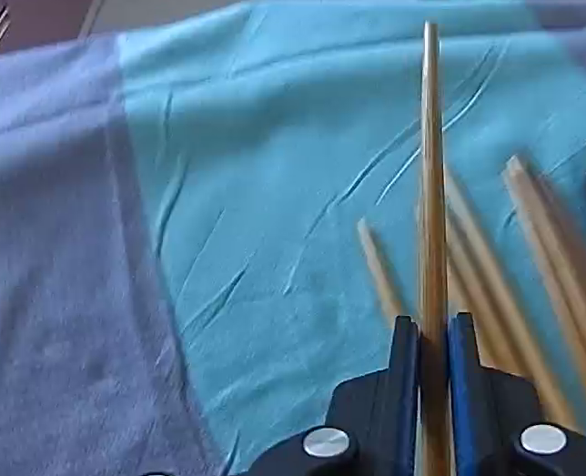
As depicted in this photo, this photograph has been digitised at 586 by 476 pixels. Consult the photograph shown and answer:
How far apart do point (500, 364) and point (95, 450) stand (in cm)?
13.4

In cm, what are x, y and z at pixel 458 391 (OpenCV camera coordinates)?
(2.7, 2.7, 9.1)

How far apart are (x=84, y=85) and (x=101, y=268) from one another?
11.1 centimetres

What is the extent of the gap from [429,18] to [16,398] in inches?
11.04

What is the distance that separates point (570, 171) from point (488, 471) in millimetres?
198

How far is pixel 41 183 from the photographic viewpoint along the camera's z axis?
0.724ft

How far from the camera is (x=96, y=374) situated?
176mm

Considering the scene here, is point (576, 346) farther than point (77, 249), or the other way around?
point (77, 249)

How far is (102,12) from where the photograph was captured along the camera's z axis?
174.8 cm

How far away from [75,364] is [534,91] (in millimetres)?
251

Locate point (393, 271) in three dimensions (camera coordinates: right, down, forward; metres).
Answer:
(0.036, 0.012, 0.201)

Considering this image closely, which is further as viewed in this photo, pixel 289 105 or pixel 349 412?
pixel 289 105

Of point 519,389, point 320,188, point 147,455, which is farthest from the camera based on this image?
point 320,188

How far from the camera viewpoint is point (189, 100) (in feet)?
0.815

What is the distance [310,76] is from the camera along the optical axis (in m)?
0.260

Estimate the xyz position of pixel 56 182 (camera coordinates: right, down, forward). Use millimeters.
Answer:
(-101, -21, 221)

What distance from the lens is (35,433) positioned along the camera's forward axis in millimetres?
162

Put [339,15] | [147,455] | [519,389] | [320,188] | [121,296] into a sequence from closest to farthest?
[519,389] → [147,455] → [121,296] → [320,188] → [339,15]

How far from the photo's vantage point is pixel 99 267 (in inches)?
7.94

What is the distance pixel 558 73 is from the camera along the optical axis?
0.911ft

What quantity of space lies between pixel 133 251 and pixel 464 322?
0.134 m

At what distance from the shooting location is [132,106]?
24.4cm

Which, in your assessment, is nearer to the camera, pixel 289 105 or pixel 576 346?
pixel 576 346
